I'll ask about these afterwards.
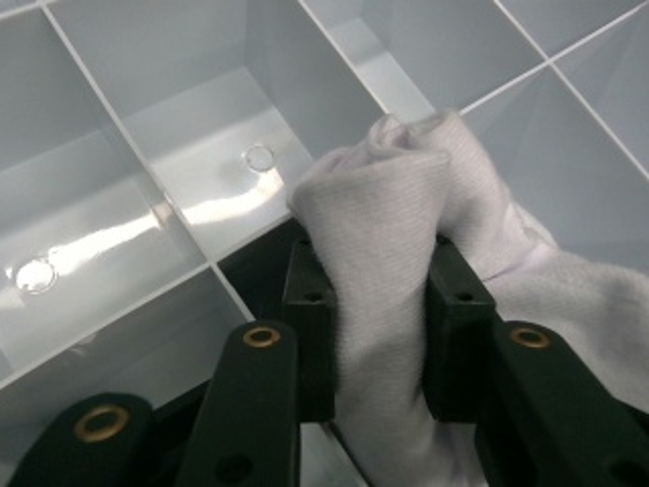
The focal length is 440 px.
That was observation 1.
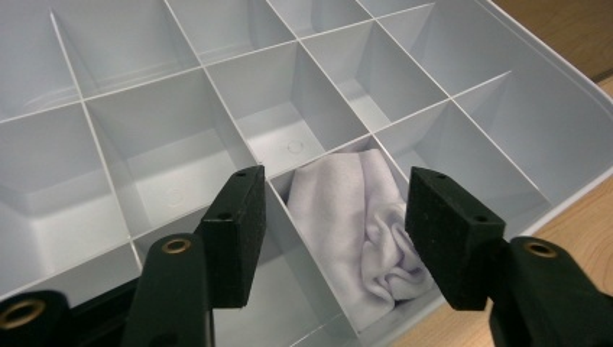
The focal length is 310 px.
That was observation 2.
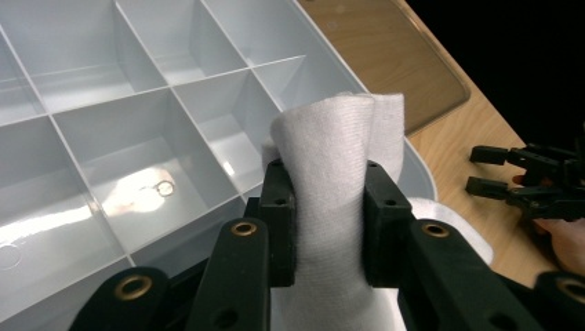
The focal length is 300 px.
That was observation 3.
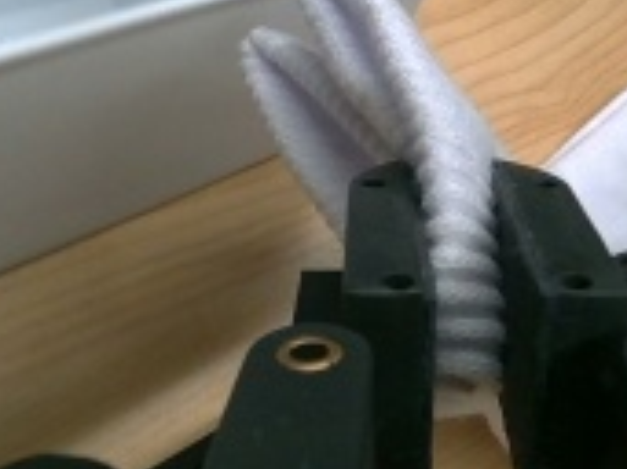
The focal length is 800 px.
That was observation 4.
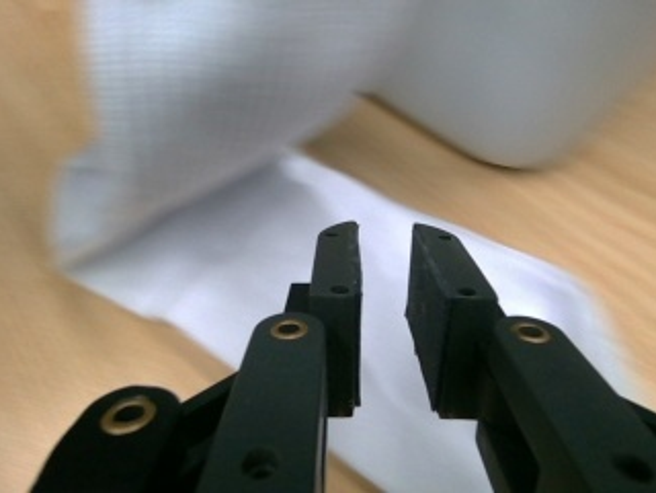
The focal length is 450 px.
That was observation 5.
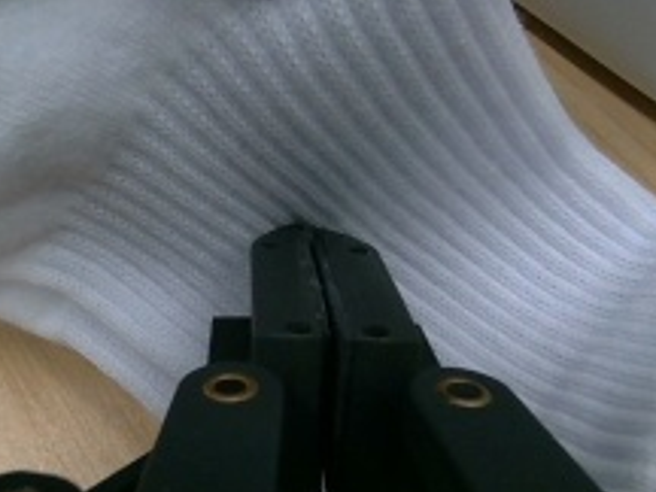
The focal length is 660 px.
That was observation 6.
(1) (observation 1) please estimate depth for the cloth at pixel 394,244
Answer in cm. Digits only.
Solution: 8.5
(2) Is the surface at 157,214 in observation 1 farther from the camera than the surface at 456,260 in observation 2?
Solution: yep
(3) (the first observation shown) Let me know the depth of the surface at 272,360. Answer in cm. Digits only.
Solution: 6.8
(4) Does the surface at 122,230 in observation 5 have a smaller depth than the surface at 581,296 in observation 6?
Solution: nope
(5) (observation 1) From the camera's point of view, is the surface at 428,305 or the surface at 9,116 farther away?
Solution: surface at 9,116
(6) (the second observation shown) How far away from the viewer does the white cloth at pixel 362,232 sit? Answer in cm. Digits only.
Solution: 21.4
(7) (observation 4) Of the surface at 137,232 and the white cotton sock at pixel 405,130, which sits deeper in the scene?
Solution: surface at 137,232
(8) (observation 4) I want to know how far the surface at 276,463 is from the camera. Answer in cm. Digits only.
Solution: 6.1
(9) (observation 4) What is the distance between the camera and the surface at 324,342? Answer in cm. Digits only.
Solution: 7.6
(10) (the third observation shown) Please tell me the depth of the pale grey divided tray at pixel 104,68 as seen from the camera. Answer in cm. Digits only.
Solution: 27.3
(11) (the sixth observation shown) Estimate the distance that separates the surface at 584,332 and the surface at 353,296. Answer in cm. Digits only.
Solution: 4.2
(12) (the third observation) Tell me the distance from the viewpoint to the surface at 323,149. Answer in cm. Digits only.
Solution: 8.3
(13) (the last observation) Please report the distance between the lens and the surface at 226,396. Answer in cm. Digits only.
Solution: 6.7
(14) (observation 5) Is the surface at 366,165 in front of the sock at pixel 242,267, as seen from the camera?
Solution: nope
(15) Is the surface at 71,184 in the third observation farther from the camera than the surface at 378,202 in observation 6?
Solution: yep
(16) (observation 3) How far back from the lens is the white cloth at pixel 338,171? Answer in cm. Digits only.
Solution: 8.4
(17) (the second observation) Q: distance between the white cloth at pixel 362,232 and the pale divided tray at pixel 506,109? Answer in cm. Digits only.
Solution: 18.8
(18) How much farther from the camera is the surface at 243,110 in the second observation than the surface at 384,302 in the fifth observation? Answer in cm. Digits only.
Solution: 13.6
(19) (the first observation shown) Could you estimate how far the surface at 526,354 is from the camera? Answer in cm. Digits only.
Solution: 6.7
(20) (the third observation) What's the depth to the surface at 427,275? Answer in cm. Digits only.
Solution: 6.0
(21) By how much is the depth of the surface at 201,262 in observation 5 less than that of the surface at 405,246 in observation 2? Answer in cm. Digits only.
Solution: 3.3
